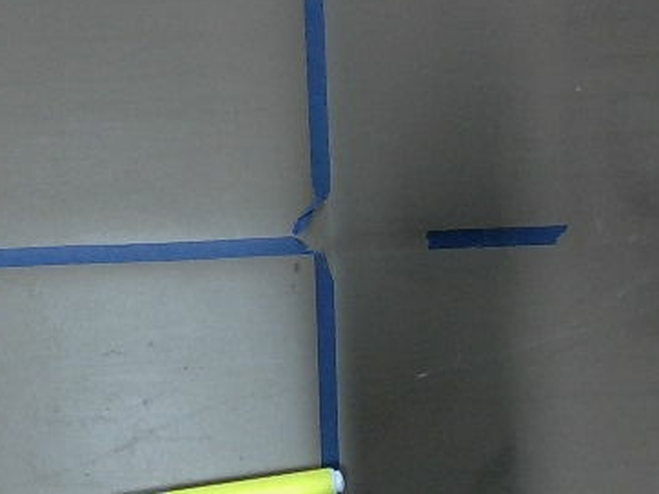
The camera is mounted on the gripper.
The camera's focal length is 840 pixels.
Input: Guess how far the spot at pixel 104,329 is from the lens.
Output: 0.456 metres.
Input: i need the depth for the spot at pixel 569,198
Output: 0.453 metres.
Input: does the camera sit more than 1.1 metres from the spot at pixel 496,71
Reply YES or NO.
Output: NO.
